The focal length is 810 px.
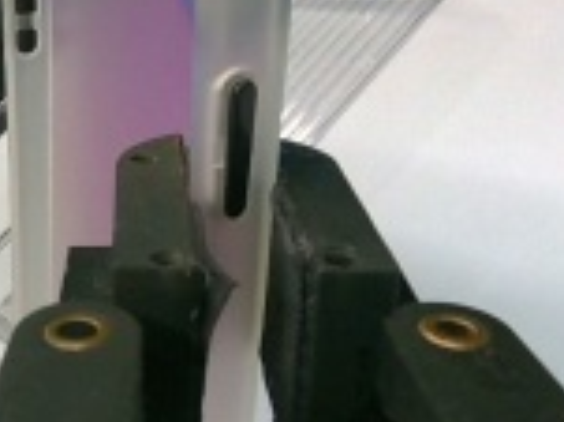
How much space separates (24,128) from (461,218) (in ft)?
0.596

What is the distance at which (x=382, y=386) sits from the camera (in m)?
0.074

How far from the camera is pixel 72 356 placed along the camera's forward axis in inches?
2.50

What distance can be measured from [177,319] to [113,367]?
0.012 meters

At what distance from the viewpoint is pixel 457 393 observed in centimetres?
6.5

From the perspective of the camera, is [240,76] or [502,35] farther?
[502,35]

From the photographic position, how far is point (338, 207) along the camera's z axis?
8.7 cm

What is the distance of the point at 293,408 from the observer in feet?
0.264

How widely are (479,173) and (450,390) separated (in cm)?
23.2

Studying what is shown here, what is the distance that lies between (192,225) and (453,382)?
0.029 m

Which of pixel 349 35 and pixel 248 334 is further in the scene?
pixel 349 35

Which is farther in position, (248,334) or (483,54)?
(483,54)

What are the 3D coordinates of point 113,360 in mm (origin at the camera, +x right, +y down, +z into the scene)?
(-13, 12, 64)

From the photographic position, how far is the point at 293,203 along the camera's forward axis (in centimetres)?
8.7

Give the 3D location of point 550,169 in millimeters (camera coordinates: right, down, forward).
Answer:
(84, -14, 275)

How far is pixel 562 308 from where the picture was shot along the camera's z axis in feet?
0.786

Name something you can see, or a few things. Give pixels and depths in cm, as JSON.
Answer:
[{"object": "case", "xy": [106, 5], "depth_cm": 10.8}]

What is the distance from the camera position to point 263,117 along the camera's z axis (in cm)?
8.2
